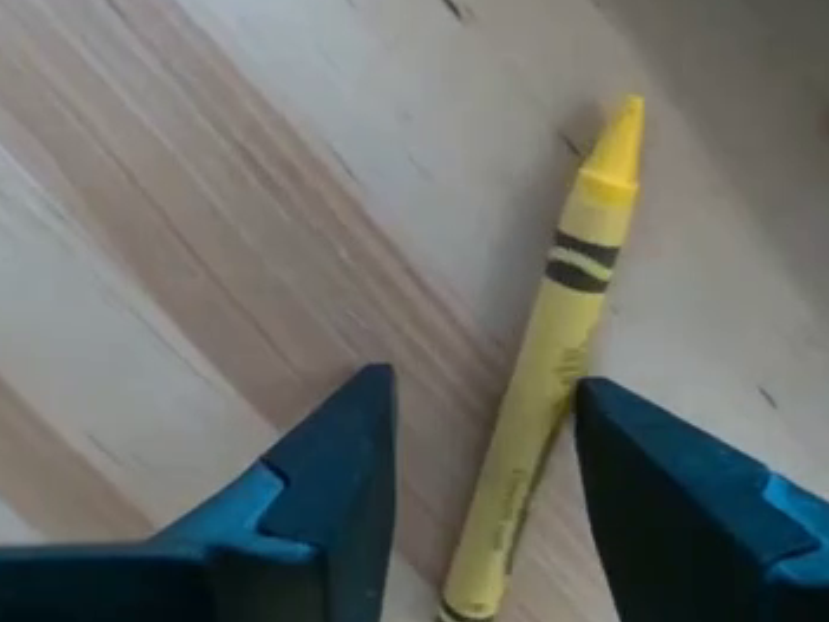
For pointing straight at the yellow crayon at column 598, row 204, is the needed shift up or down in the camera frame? Up
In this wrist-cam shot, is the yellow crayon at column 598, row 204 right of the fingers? Yes
